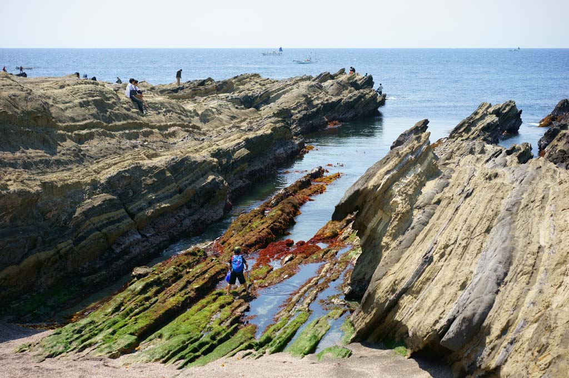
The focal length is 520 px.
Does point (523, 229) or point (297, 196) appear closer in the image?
point (523, 229)

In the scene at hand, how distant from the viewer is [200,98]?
162 ft

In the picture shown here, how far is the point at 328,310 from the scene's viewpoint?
17891 millimetres

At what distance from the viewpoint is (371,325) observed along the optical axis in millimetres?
15320

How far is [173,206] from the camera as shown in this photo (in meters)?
26.5

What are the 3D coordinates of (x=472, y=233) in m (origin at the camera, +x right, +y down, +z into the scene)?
(5.31, 1.26, 14.74)

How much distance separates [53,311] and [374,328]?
39.1 feet

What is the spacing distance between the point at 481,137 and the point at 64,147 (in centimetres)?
3052

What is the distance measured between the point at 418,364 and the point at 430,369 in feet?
1.40

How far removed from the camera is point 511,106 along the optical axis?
2087 inches

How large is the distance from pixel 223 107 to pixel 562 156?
25874mm

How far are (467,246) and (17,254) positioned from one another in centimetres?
1584

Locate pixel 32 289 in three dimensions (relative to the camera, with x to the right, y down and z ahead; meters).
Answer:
(-9.55, 3.79, 19.75)

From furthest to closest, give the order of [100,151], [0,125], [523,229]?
1. [100,151]
2. [0,125]
3. [523,229]

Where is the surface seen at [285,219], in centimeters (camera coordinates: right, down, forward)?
(5, 163, 2830)

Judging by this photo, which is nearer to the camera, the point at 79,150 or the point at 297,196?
the point at 79,150

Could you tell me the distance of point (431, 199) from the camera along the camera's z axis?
17.6 meters

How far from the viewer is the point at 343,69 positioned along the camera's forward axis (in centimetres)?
7988

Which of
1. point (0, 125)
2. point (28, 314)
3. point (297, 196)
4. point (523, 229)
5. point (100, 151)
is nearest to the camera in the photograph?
point (523, 229)

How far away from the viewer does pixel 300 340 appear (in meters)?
15.7

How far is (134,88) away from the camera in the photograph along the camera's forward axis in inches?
1318

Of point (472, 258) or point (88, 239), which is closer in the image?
point (472, 258)

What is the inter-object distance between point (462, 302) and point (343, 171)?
91.1ft
